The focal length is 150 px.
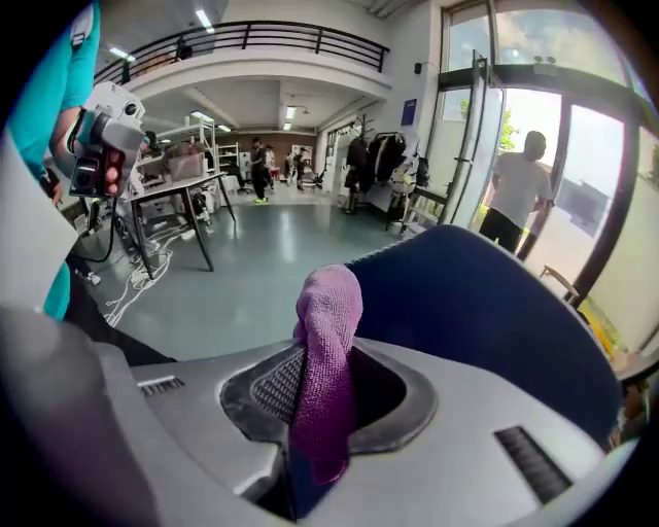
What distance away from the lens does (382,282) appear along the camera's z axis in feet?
0.707

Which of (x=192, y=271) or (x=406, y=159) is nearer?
(x=192, y=271)

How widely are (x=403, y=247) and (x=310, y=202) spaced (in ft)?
12.197

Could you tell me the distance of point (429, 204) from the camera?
2.065 metres

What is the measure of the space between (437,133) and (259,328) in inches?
133.61

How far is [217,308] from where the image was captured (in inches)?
38.10

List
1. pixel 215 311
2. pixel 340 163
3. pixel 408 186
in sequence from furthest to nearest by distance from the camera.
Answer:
pixel 340 163 → pixel 408 186 → pixel 215 311

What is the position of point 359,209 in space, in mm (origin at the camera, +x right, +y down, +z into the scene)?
(649, -1164, 3323)

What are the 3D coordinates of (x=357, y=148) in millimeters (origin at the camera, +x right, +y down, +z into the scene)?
(437, -1823, 2163)

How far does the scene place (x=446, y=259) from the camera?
0.517 ft

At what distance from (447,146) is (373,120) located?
190.9 centimetres

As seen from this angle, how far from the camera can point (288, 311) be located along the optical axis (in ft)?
3.487

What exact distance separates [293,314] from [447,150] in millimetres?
2906

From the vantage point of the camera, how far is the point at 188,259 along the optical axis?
135.2 cm

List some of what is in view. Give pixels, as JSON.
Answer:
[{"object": "blue backrest", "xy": [484, 308]}, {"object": "purple cloth", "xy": [327, 360]}]

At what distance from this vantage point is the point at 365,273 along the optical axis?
0.772 feet

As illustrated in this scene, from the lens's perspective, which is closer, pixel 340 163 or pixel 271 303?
pixel 271 303

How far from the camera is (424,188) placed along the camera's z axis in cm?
184.7
